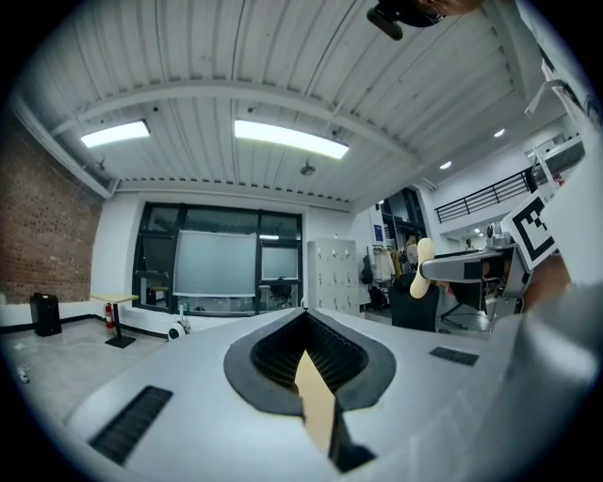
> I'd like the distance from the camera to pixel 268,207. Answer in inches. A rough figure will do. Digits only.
115
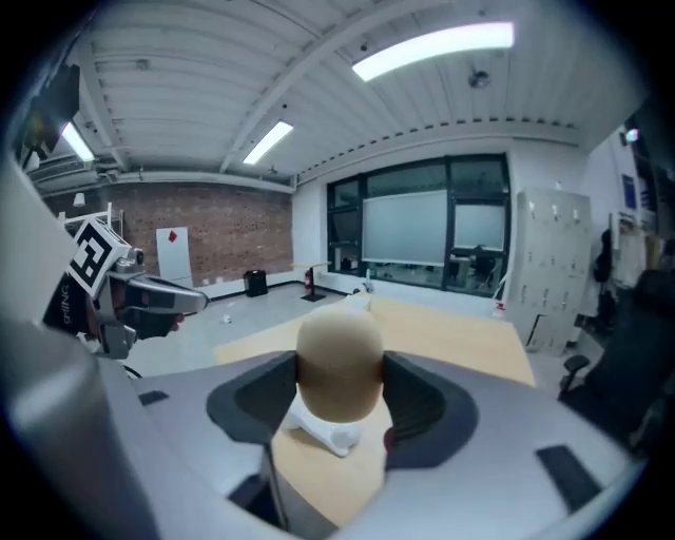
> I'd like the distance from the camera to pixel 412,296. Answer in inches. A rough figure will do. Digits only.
102
